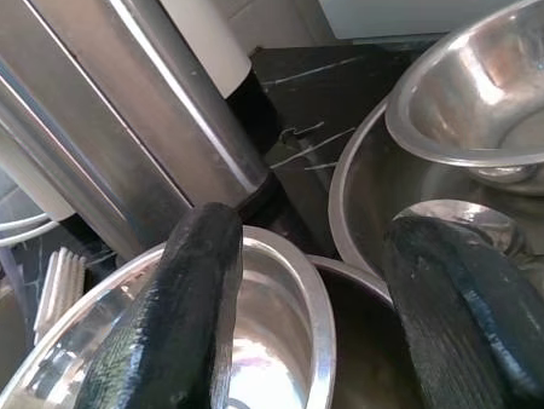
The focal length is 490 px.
Looking at this photo, what's the depth of the steel bowl at column 259, row 381?
[1] 6.6 inches
[2] 3.0 inches
[3] 14.5 inches
-> 1
how far past the point at column 300, row 318 is the point at column 68, row 88, depth-wise
[1] 3.4 inches
[2] 2.2 inches
-> 1
Could you check which is nearer to the camera, the point at column 149, row 9 or the point at column 542, row 249?
[1] the point at column 149, row 9
[2] the point at column 542, row 249
-> 2
I want to know how far the point at column 300, row 318 is from the steel bowl at column 259, row 381.
[1] 1.4 inches
[2] 2.7 inches
-> 1
Say the depth of the point at column 334, row 78.
[1] 15.1 inches
[2] 10.2 inches
-> 1
